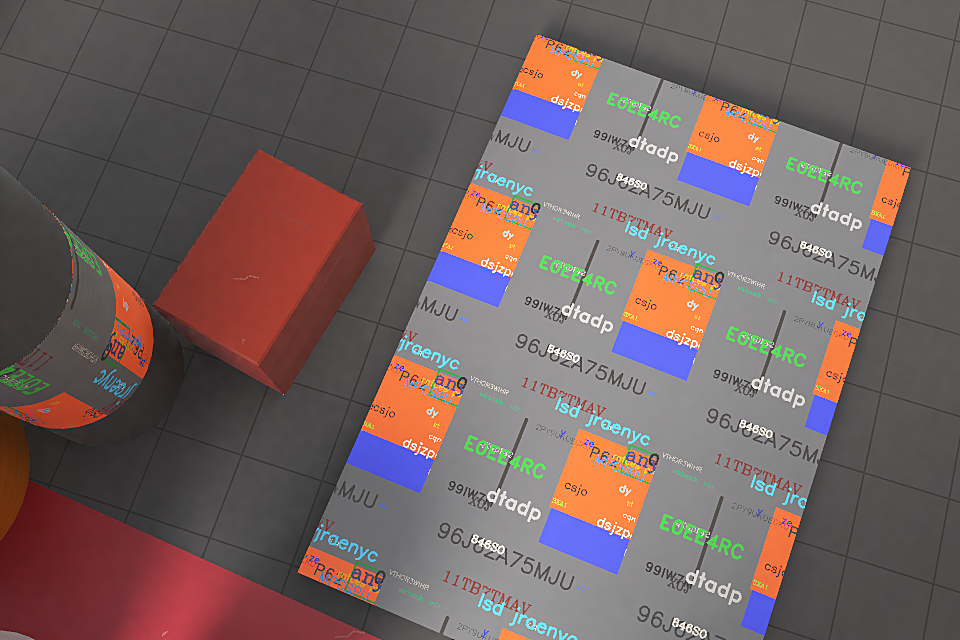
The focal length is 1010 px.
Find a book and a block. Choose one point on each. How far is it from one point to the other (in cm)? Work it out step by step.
Book: pixel (614, 369), depth ≈ 39.1 cm
Block: pixel (269, 271), depth ≈ 36.0 cm
Offset in the image plane ≈ 13.2 cm
Depth offset = 39.1 − 36.0 = 3.1 cm
Total distance = √(offset in the image plane² + depth offset²) = √(13.2² + 3.1²) = 13.6 cm
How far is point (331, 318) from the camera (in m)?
0.405
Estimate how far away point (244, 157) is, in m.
0.427
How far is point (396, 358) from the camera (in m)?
0.392
